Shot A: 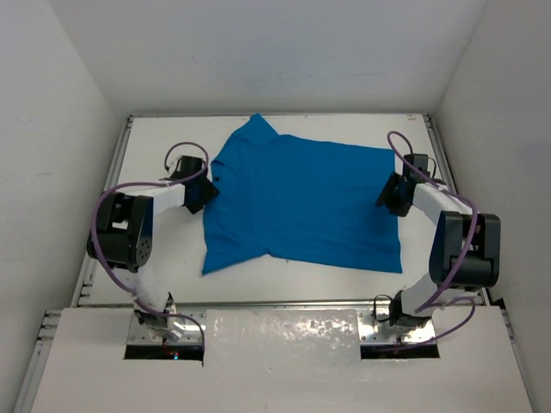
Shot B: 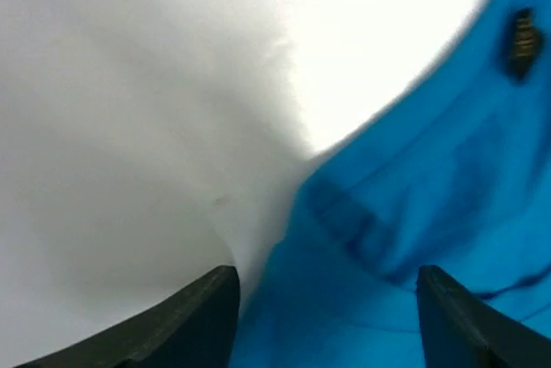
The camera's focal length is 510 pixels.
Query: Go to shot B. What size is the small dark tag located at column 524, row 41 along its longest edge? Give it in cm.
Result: 1.9 cm
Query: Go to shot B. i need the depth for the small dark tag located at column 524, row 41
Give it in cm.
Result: 14.9 cm
